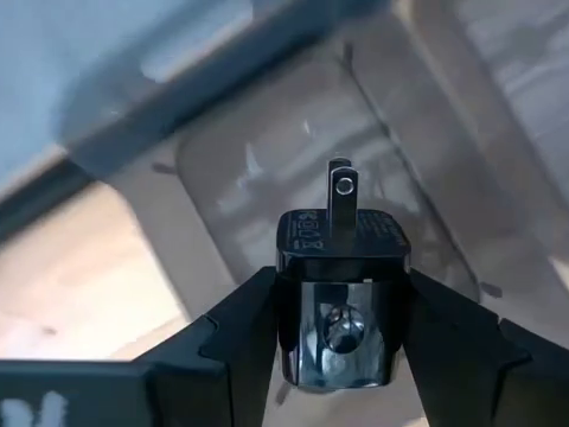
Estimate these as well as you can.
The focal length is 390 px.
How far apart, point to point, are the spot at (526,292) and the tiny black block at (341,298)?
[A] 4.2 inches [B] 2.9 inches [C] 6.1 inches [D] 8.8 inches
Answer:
[C] 6.1 inches
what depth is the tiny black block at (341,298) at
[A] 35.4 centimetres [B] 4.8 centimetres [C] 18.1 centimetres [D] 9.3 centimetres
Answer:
[D] 9.3 centimetres
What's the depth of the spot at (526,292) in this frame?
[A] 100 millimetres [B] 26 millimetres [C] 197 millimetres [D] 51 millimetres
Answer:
[C] 197 millimetres
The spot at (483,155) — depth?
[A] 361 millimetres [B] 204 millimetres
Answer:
[B] 204 millimetres
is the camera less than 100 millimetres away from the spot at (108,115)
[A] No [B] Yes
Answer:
[A] No
